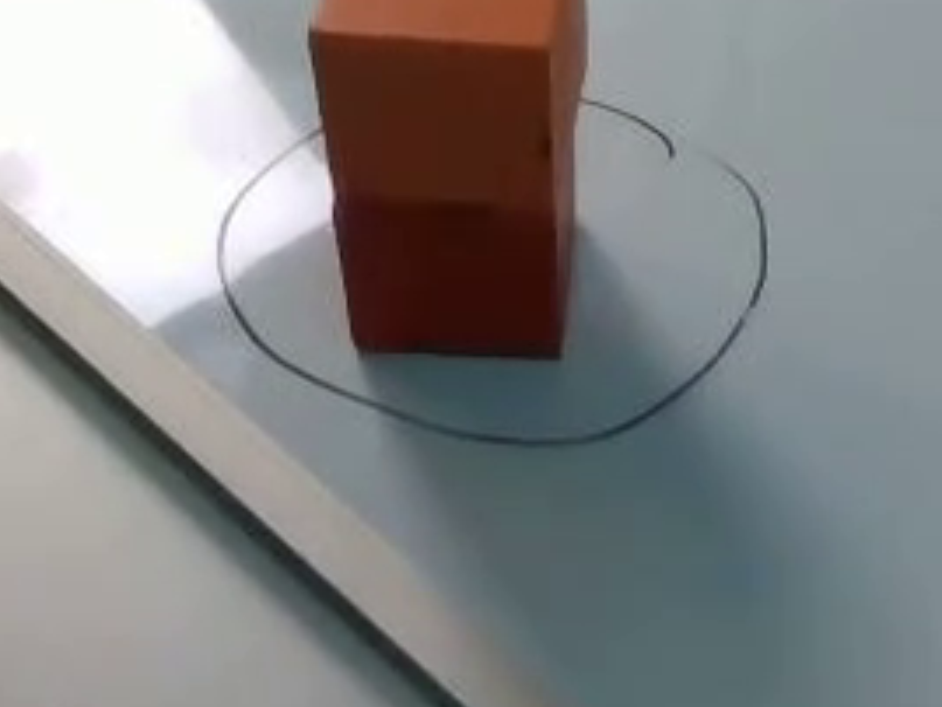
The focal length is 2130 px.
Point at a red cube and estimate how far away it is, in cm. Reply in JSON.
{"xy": [449, 274], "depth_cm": 48.2}
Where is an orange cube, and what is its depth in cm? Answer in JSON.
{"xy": [453, 26], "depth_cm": 43.2}
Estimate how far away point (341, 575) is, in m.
0.47
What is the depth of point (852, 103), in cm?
56.2
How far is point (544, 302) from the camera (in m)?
0.49
